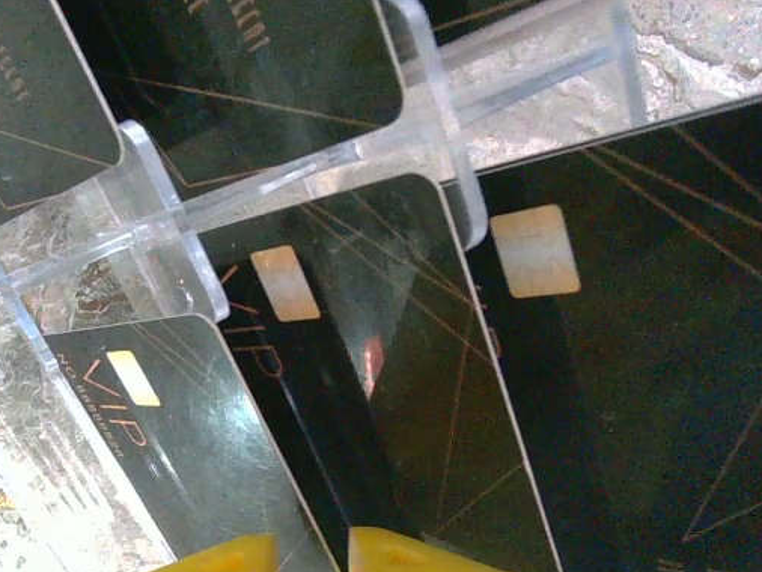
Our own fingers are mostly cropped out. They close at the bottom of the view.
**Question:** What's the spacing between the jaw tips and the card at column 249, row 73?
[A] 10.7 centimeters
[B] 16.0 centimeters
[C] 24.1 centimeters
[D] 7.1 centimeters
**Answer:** [D]

